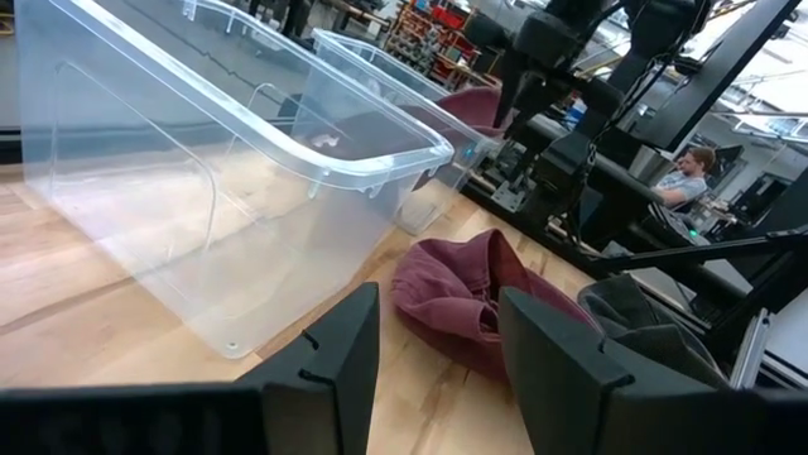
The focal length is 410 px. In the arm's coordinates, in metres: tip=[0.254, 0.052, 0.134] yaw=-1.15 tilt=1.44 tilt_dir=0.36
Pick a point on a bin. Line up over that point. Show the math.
Bin: pixel (200, 156)
Where the gripper would land: below the image
Error right in the image ≈ -0.106 m
Error up in the image ≈ 0.111 m
Image right, in the arm's axes = (cos(yaw), sin(yaw)) = (cos(-1.15), sin(-1.15)) = (0.408, -0.913)
Image up, in the arm's axes = (-sin(yaw), cos(yaw)) = (0.913, 0.408)
Move = error right × image right + error up × image up = -0.106 × (0.408, -0.913) + 0.111 × (0.913, 0.408) = (0.058, 0.142) m
Goal = tip + move = (0.254, 0.052) + (0.058, 0.142) = (0.312, 0.194) m
Length of the move = √(0.058² + 0.142²) = 0.153 m
Lined up before moving (within 0.02 m)? 0.153 ≥ 0.02, so no
